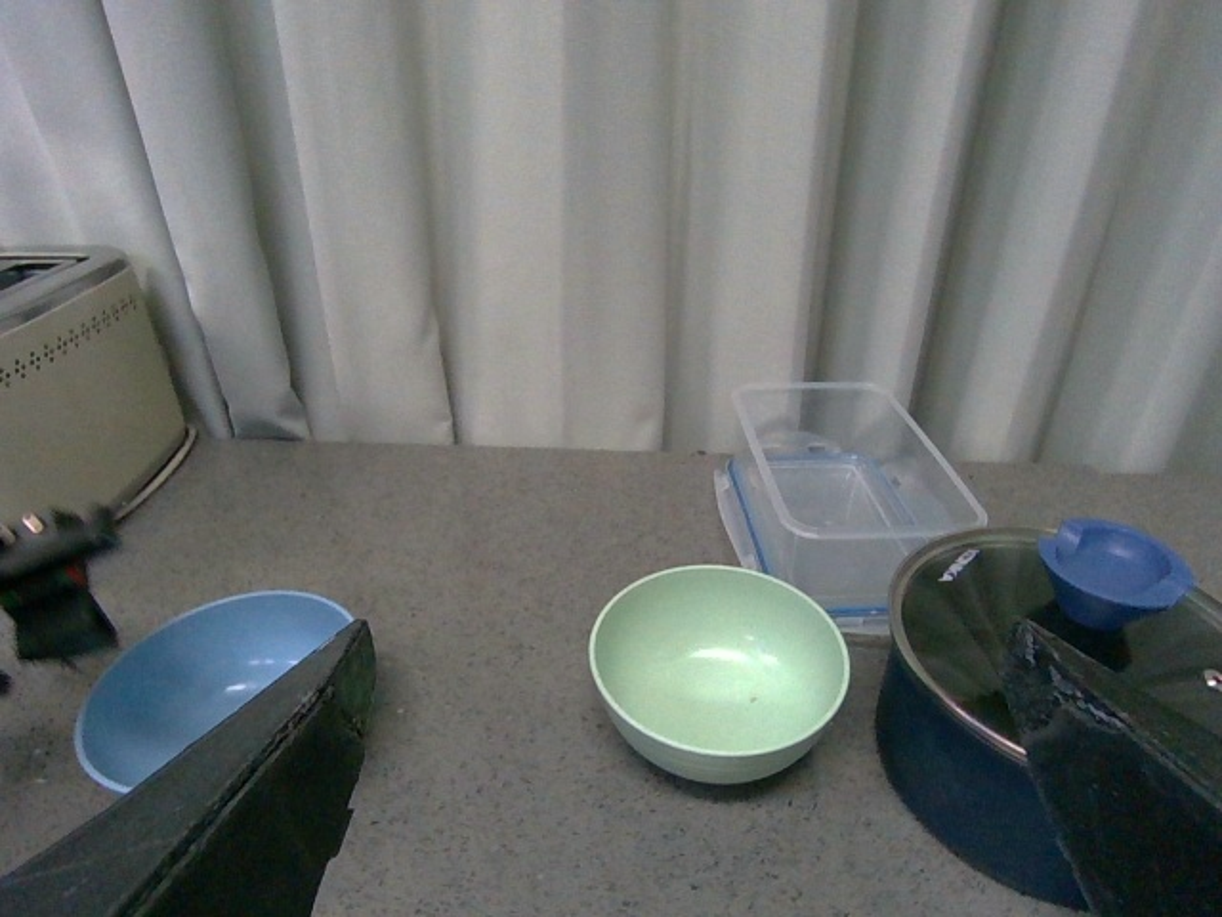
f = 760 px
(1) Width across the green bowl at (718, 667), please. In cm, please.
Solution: About 13 centimeters.
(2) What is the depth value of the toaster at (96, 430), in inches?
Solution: About 22 inches.
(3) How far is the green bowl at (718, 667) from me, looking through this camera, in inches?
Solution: About 17 inches.
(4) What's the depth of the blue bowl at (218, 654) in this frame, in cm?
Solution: About 43 centimeters.
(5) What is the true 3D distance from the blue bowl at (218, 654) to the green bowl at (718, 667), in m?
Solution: About 0.29 meters.
